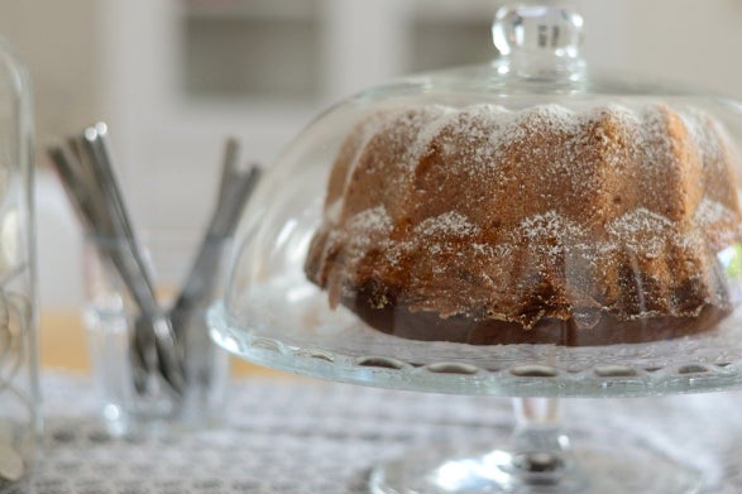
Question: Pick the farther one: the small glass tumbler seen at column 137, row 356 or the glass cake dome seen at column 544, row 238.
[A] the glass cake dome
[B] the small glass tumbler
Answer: [B]

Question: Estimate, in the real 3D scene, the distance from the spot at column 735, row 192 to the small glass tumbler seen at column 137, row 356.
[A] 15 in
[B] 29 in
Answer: [A]

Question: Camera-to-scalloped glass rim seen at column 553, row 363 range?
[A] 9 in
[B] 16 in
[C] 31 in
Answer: [C]

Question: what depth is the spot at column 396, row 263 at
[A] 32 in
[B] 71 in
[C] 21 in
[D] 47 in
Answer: [A]

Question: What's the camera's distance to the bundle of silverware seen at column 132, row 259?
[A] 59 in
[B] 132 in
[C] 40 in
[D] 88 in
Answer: [C]

